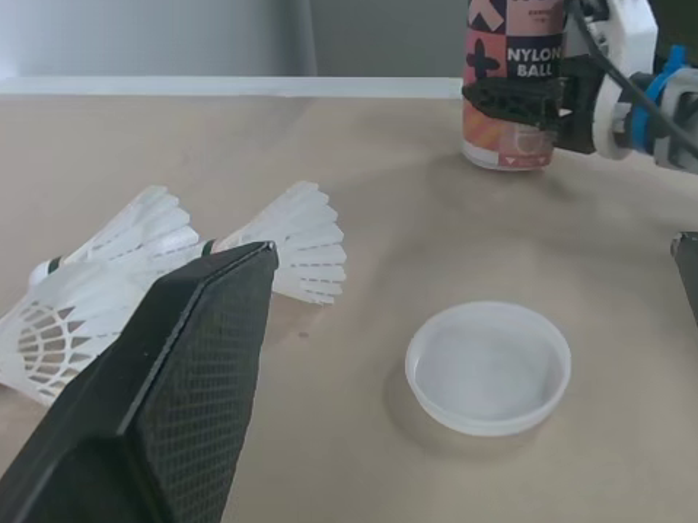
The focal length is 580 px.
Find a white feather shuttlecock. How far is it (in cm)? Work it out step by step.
Location: (297, 219)
Opposite edges: (261, 212), (327, 302)
Apparent size = sqrt((327 - 261)^2 + (302 - 212)^2) = 112 px
Physical size: about 5.4 cm
Distance = focal length * physical size / apparent size = 580 * 5.4 / 112 = 28.0 cm
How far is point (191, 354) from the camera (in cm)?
6.6
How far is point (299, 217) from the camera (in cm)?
28.1
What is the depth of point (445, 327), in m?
0.26
